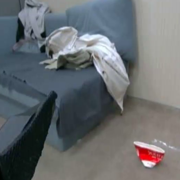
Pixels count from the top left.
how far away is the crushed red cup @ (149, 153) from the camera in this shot That's 84.3 centimetres.
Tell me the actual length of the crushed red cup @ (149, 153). 12.8 centimetres or so.
